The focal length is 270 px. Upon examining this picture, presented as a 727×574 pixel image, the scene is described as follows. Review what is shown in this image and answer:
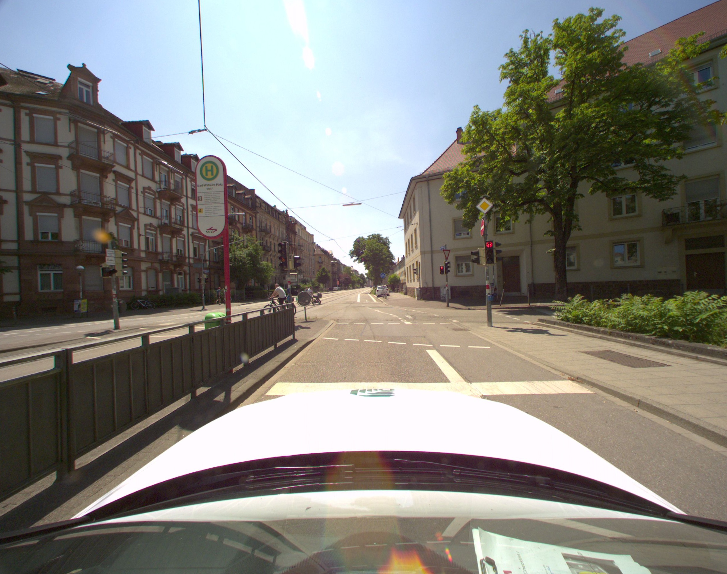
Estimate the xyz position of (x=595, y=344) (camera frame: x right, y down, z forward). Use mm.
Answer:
(5365, 1307, 6182)

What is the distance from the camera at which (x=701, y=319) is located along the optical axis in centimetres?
528

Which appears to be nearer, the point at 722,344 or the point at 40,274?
the point at 722,344

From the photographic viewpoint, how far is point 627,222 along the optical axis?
53.8 feet

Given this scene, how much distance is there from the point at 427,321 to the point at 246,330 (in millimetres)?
8117

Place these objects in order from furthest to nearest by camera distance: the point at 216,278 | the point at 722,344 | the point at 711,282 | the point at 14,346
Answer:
the point at 216,278 → the point at 711,282 → the point at 14,346 → the point at 722,344

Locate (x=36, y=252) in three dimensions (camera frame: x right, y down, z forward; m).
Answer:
(-23.96, -2.54, 20.46)

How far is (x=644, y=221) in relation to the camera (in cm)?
1592

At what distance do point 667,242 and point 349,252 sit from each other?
51152 millimetres

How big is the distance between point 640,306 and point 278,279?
202 feet

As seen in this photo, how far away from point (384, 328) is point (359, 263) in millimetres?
57523

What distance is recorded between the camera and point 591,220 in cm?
1750

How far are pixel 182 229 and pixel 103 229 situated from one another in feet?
30.9

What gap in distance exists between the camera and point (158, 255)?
28.3m

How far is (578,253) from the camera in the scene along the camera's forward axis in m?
18.0

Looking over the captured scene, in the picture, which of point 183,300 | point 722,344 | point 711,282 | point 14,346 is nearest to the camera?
point 722,344

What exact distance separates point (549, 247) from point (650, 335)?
15345 millimetres

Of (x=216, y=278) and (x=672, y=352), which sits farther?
(x=216, y=278)

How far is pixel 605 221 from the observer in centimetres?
1706

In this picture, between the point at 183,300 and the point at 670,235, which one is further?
the point at 183,300

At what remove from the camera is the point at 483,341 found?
7.35 meters

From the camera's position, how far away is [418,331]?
30.1 feet

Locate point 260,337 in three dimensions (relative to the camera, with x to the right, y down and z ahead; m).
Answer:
(-2.09, 1.02, 5.63)
